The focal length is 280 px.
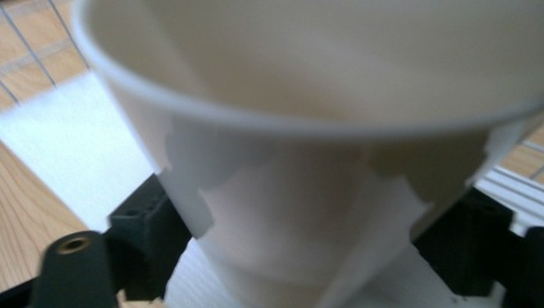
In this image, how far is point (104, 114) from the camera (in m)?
0.17

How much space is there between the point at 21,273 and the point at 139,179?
65 millimetres

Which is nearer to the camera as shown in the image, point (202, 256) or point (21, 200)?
point (202, 256)

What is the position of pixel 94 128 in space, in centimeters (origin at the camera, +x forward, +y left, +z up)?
(16.5, 10.5, 1.5)

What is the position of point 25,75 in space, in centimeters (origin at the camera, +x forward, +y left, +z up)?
(22.6, 20.1, 6.5)

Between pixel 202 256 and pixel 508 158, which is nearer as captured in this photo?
pixel 202 256

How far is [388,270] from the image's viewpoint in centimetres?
11.4

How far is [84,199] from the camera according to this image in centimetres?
13.4

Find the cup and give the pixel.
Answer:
(302, 159)

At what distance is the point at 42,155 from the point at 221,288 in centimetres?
12.5

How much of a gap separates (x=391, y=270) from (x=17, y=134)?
21.3 centimetres

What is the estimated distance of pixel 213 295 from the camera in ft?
0.35

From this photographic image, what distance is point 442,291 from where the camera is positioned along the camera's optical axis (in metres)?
0.11

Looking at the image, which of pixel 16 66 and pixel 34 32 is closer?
pixel 16 66

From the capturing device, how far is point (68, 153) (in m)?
0.15

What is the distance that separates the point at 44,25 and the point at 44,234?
0.25 m

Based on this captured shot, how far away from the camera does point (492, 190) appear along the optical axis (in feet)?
0.48

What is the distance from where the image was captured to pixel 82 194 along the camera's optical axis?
13.6 centimetres
